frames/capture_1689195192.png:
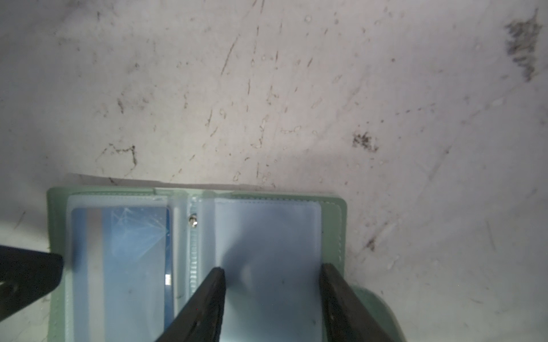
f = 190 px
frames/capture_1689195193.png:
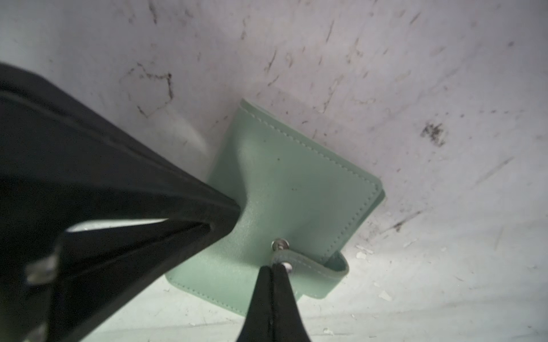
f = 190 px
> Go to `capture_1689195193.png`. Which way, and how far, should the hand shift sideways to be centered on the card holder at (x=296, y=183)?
Right by 1.1 centimetres.
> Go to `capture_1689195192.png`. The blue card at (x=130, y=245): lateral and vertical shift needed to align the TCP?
Left by 8.0 centimetres, then up by 0.2 centimetres.
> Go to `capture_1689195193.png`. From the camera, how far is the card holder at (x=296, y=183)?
8.8 centimetres.
